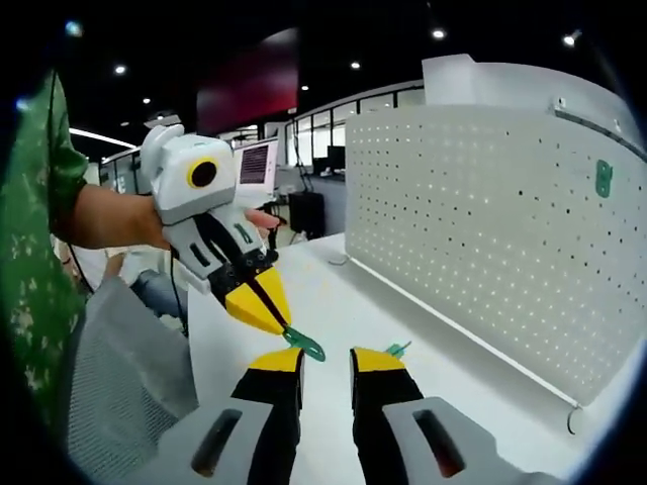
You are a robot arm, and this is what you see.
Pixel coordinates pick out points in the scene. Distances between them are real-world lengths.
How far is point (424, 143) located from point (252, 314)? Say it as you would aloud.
Thirty-five centimetres

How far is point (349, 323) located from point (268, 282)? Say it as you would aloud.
Twenty-four centimetres

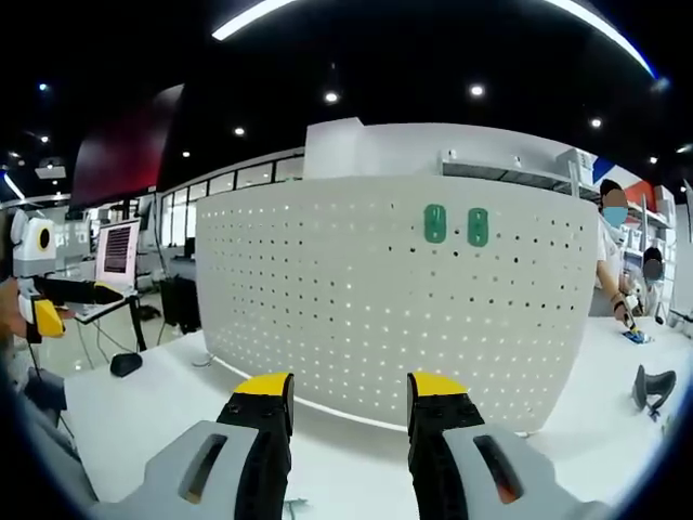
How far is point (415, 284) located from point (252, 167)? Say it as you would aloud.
Four hundred fifty-seven centimetres

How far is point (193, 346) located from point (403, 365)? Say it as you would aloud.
Fifty-four centimetres

